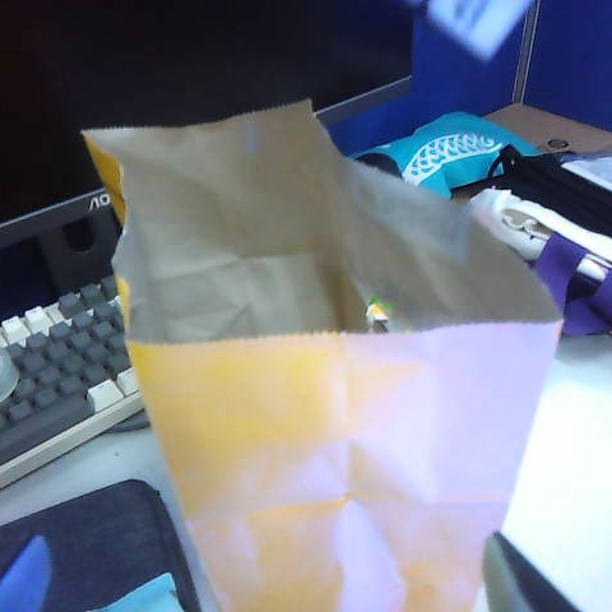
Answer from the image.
Moving straight along its axis, the tool tip reaches the level of the bag @ (342, 458) after 5.0 cm.
Lining my fingers up with the bag @ (342, 458) takes a sideways move of 1.5 cm to the right.
